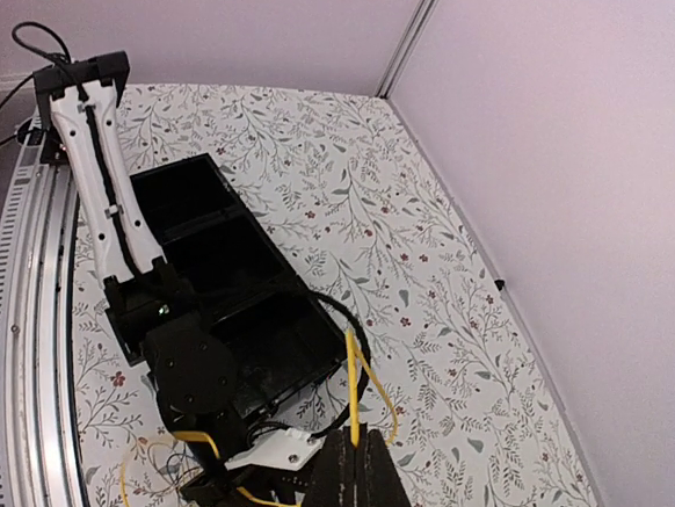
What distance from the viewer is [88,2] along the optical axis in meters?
0.584

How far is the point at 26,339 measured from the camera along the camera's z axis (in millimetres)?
384

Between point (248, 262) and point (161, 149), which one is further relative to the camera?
point (161, 149)

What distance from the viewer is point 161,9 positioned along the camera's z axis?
66.4cm

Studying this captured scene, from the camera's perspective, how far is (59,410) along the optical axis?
0.359 m

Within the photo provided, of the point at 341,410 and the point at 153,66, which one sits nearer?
the point at 341,410

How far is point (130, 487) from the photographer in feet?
1.122

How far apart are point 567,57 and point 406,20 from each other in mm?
466

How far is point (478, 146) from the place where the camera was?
76.2 centimetres

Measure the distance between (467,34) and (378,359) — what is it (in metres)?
0.692

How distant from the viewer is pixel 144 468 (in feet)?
1.186

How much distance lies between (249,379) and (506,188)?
57.4 centimetres

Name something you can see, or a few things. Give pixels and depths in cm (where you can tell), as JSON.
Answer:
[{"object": "yellow cable", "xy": [354, 384]}, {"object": "tray", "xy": [209, 256], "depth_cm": 53.8}]

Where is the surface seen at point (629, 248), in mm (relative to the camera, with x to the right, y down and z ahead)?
(444, -4, 490)

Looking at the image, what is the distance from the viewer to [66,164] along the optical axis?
0.551 m

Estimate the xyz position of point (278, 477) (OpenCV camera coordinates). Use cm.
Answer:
(-4.8, 18.1, 28.4)

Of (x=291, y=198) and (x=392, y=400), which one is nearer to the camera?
(x=392, y=400)

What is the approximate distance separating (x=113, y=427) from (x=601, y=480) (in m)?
0.762
